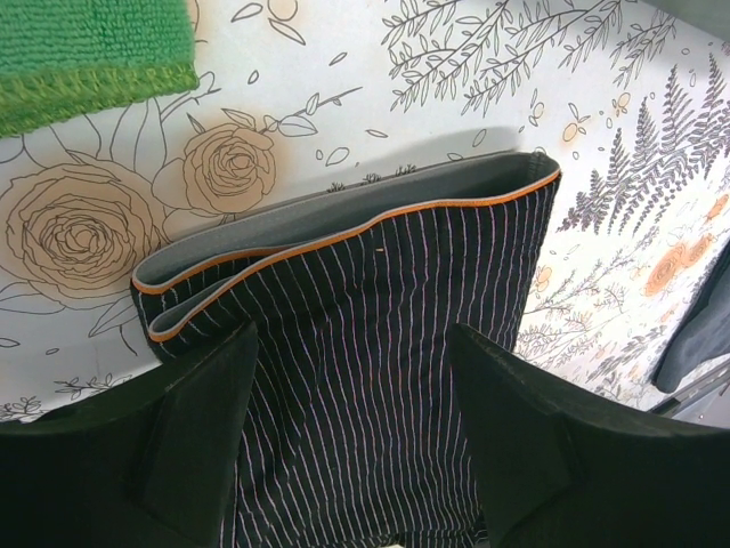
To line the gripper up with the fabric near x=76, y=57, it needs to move 5.0 centimeters to the left.
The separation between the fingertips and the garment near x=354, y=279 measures 1.8 centimeters.
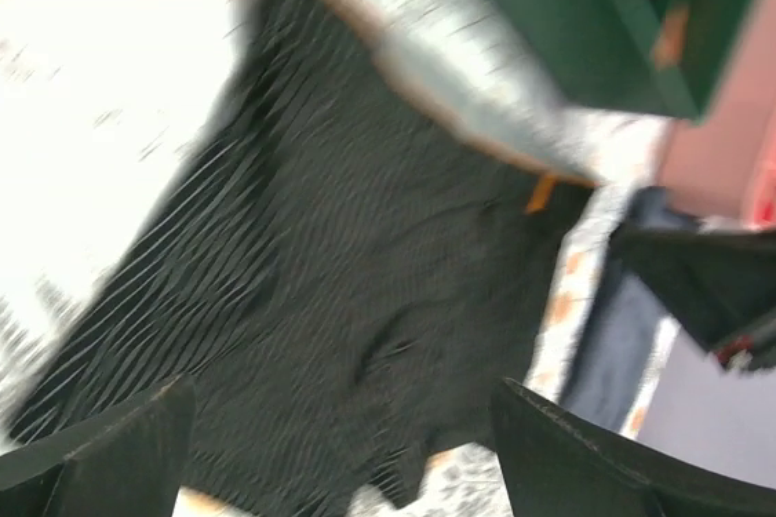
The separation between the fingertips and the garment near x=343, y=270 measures 14.1 centimeters.
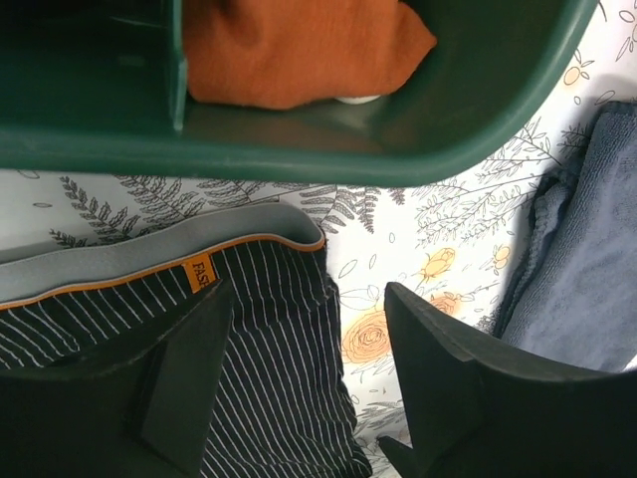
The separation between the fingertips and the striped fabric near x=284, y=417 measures 11.5 centimeters.
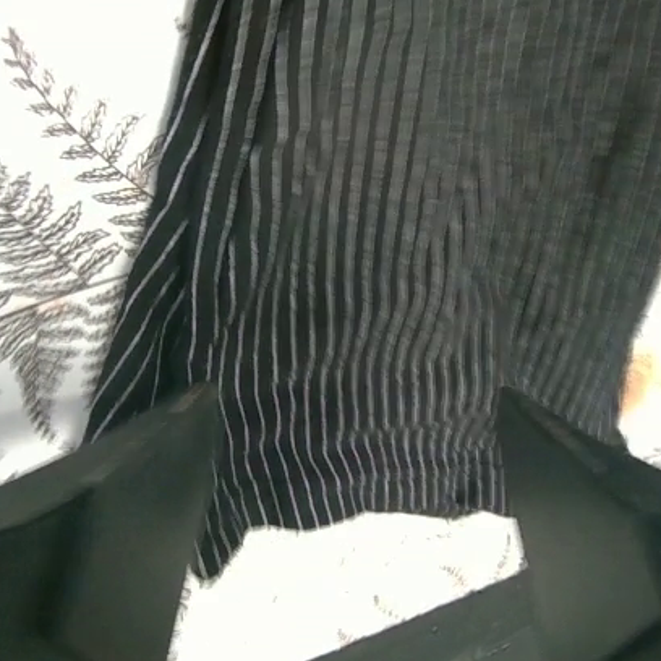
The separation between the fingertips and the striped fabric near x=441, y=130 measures 6.7 centimeters.
